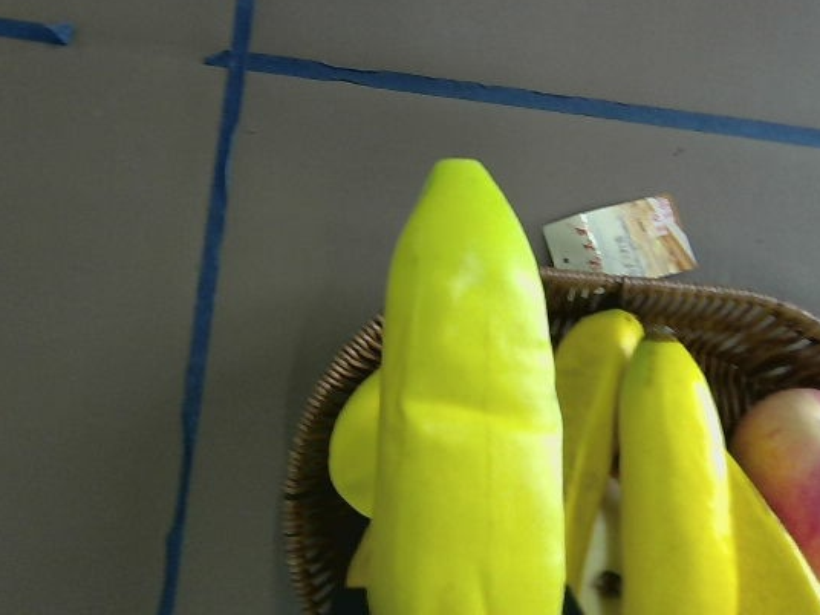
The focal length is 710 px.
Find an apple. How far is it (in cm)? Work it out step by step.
Location: (797, 468)
Edges: (804, 390), (804, 554)
Size in the image = 554 − 390 = 164 px
Actual size ≈ 7.2 cm
Depth = focal length × actual size ÷ size in the image = 710 × 7.2 ÷ 164 = 31.2 cm
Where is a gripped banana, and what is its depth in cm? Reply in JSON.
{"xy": [470, 416], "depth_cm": 11.2}
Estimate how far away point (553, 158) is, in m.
0.384
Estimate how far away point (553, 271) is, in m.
0.336
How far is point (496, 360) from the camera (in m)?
0.115
